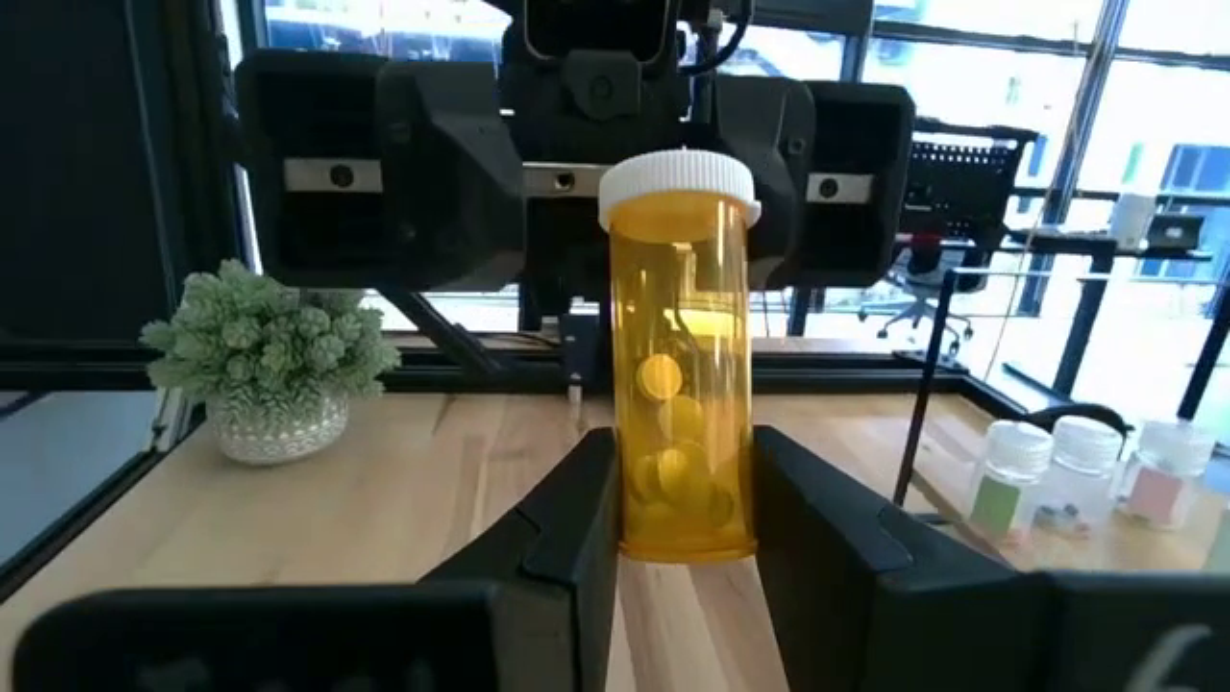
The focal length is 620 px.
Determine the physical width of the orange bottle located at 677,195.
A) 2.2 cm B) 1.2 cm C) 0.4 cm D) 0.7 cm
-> A)
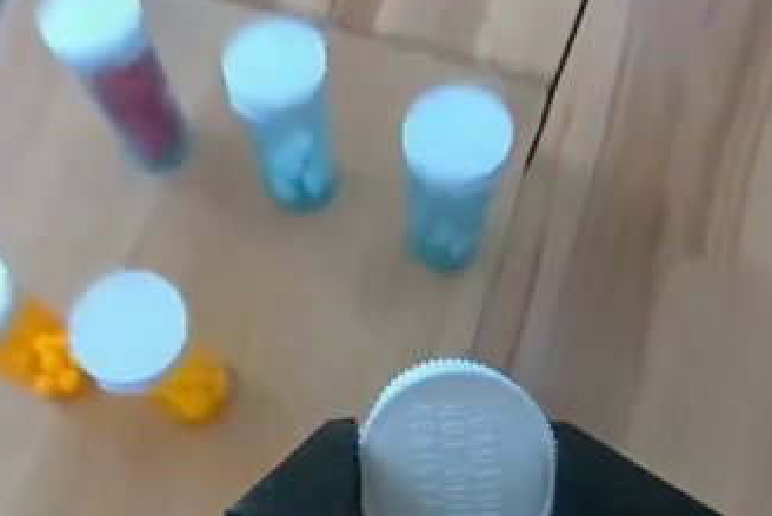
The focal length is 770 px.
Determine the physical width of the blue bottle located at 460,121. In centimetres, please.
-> 2.2 cm.
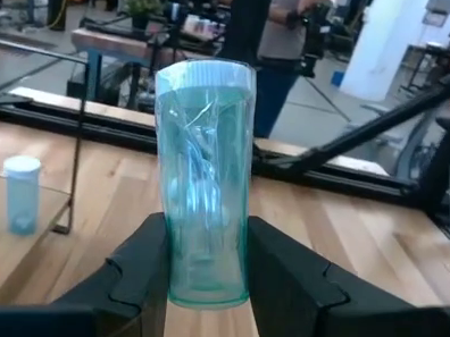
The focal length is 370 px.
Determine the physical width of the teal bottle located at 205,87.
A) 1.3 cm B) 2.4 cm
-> B)
